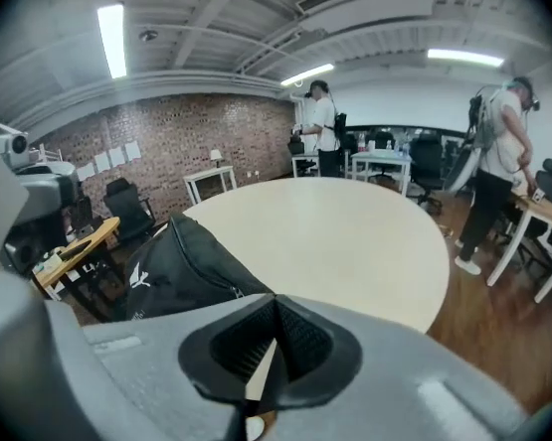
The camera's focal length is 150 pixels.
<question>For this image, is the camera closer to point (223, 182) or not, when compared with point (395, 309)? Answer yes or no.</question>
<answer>No</answer>
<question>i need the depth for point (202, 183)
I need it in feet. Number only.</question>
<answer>9.5</answer>
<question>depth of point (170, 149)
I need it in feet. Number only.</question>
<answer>7.4</answer>
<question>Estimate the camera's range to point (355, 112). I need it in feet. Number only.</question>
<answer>10.3</answer>
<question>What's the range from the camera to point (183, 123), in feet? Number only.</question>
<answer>7.5</answer>
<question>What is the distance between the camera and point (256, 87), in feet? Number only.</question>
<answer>9.6</answer>
